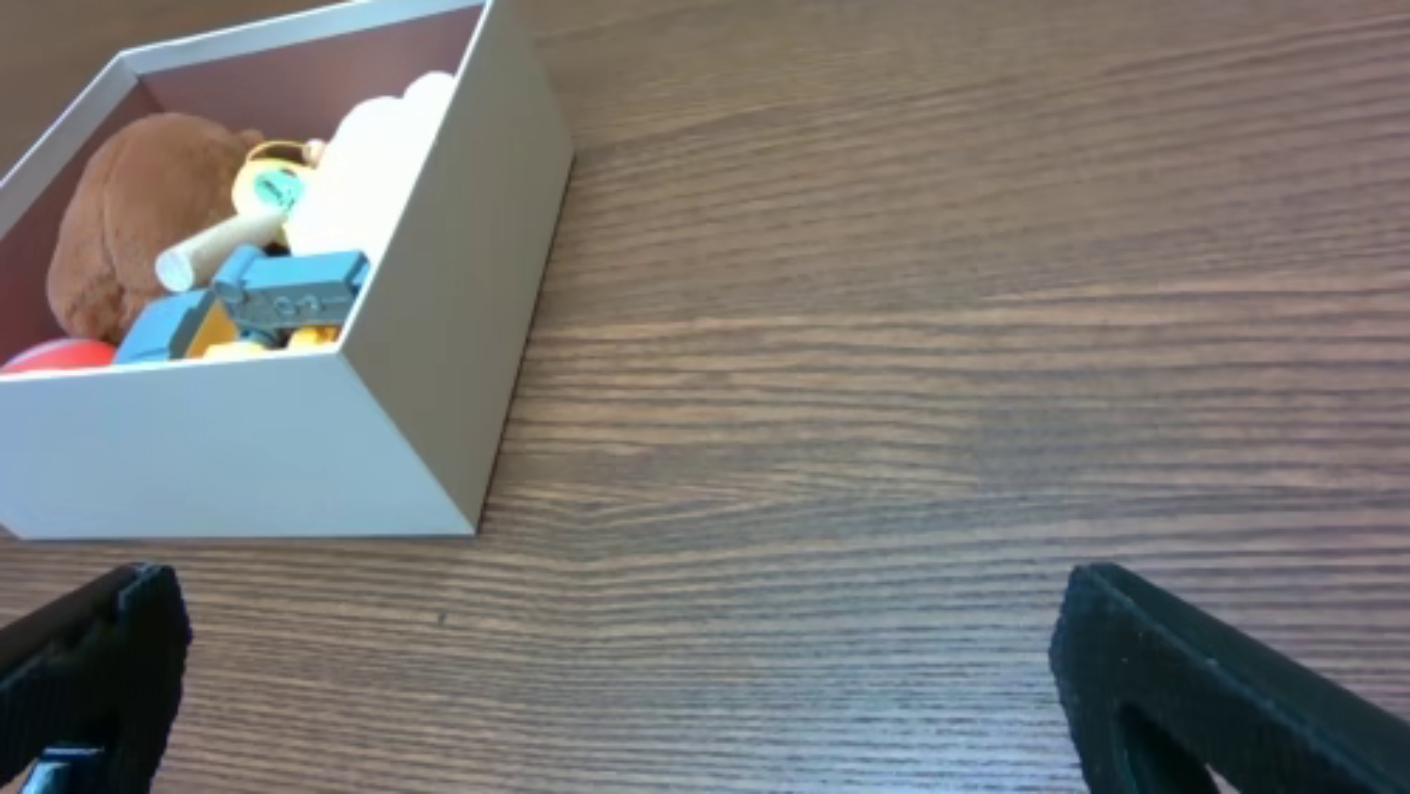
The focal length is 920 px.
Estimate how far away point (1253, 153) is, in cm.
30.6
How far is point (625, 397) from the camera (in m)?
0.307
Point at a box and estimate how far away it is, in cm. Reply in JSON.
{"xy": [329, 442], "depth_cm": 25.4}
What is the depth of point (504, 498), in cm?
29.1
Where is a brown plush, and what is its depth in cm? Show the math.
Pixel: (153, 190)
Edges: (57, 311), (213, 121)
Span in pixels = √((213 - 57)² + (311 - 121)²) = 246 px
Real span ≈ 9.6 cm
Distance = focal length · real span / span in pixels = 920 · 9.6 / 246 = 35.9 cm
